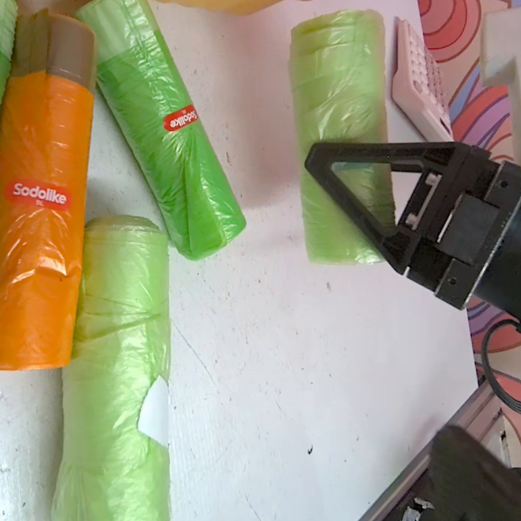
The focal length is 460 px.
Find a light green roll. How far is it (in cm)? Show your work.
Pixel: (113, 486)
Edge pixels: (63, 417), (166, 416)
Size in pixels = sqrt((166 - 63)^2 + (417 - 416)^2) = 103 px
Actual size ≈ 4.6 cm
Distance from the camera = focal length * actual size / size in pixels = 460 * 4.6 / 103 = 20.5 cm
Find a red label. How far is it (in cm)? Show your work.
Pixel: (39, 194)
Edge pixels: (6, 190), (71, 199)
Size in pixels = sqrt((71 - 6)^2 + (199 - 190)^2) = 66 px
Actual size ≈ 2.7 cm
Distance from the camera = focal length * actual size / size in pixels = 460 * 2.7 / 66 = 18.8 cm
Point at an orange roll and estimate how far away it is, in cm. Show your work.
Pixel: (43, 134)
Edge pixels: (13, 369), (69, 17)
Size in pixels = sqrt((69 - 13)^2 + (369 - 17)^2) = 356 px
Actual size ≈ 14.5 cm
Distance from the camera = focal length * actual size / size in pixels = 460 * 14.5 / 356 = 18.7 cm
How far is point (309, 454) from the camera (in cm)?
35.8
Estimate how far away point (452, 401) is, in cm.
54.3
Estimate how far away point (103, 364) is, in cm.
20.5
